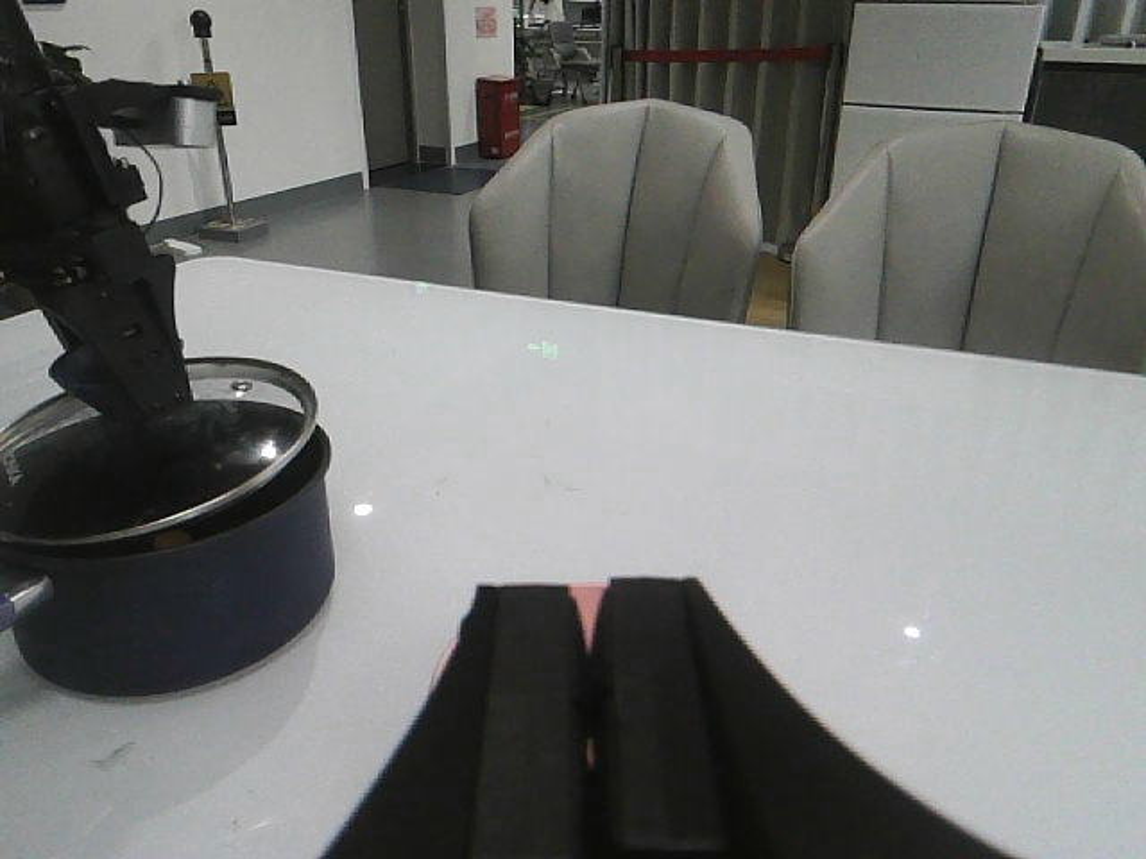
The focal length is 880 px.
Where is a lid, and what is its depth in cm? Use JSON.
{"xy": [90, 478], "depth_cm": 43.3}
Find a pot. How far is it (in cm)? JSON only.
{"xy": [181, 573], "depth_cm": 39.6}
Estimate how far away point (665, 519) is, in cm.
58.3
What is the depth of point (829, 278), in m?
1.235
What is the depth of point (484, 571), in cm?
52.8
